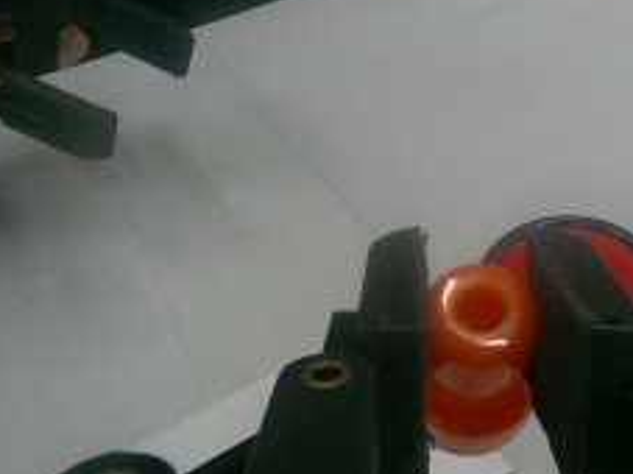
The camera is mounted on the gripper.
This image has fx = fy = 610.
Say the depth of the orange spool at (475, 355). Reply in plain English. The camera is separated from the orange spool at (475, 355) by 8.5 cm.
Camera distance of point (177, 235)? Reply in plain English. From the look of it, point (177, 235) is 31.0 cm from the camera.
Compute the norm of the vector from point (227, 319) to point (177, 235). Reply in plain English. Taking depth into account, point (227, 319) and point (177, 235) are 6.9 cm apart.
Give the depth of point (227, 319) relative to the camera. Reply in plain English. From the viewpoint of this photo, point (227, 319) is 25.9 cm away.
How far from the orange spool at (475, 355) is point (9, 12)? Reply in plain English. The Euclidean distance from point (9, 12) to the orange spool at (475, 355) measures 28.6 cm.
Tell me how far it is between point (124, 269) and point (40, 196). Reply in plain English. The straight-line distance between point (124, 269) and point (40, 196) is 9.6 cm.
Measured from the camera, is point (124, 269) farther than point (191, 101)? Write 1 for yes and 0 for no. 0
